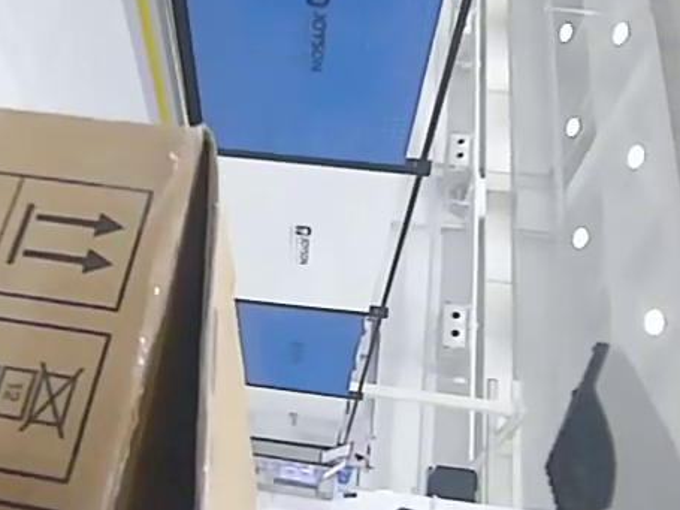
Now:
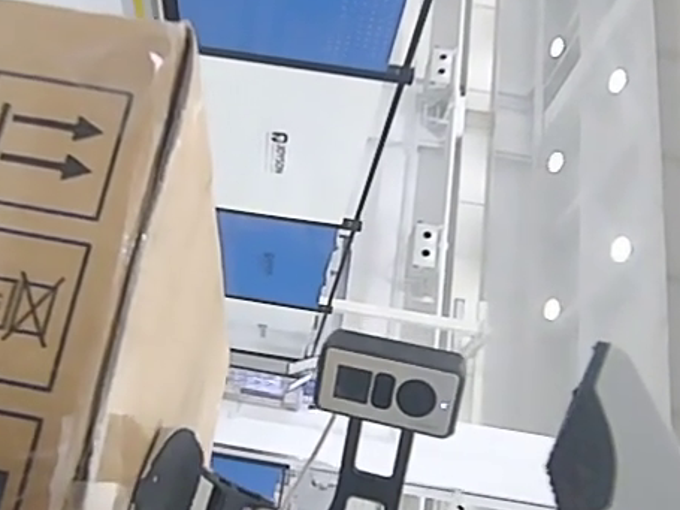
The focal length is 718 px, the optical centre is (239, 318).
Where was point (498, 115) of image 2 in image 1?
[519, 195]
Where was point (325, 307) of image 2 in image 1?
[356, 393]
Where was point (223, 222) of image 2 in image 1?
[245, 311]
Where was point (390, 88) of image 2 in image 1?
[410, 180]
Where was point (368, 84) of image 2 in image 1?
[387, 177]
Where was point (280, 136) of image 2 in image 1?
[303, 229]
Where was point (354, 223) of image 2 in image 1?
[382, 309]
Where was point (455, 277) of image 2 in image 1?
[486, 357]
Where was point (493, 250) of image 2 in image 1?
[525, 329]
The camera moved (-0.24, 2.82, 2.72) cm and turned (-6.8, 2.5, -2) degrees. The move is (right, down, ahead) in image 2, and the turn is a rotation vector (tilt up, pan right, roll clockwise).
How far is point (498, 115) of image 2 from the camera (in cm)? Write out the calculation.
In image 1: (519, 195)
Lens distortion: small
With the camera's turn undone = (519, 195) rotated by (6.8, -2.5, 2) degrees = (496, 117)
Disparity in x = 496 - 498 = -2 px, too small to triangulate
Depth by eye ≈ 669.8 cm
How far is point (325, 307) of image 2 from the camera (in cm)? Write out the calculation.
In image 1: (356, 393)
Lens distortion: small
With the camera's turn undone = (356, 393) rotated by (6.8, -2.5, 2) degrees = (322, 311)
Disparity in y = 311 - 307 = 4 px, too small to triangulate
Depth by eye ≈ 506.7 cm
